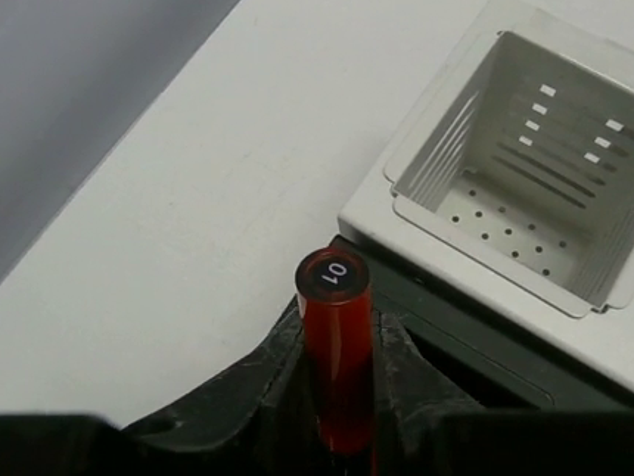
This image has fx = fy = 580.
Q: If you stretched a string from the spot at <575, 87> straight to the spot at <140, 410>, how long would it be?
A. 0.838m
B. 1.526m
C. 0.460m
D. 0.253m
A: D.
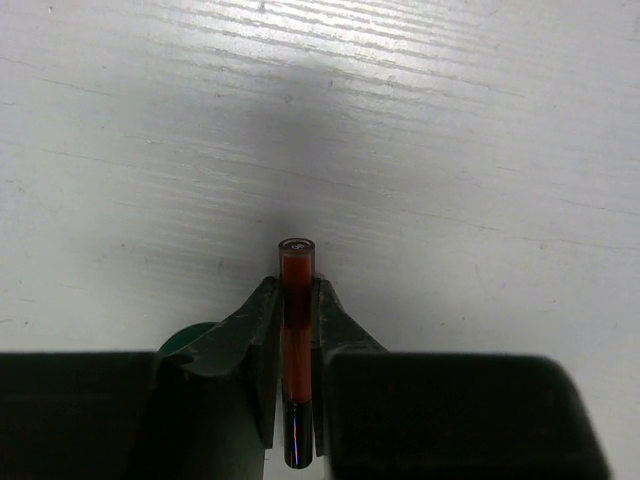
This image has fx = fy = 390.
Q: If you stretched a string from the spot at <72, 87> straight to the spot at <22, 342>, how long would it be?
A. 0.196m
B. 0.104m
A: B.
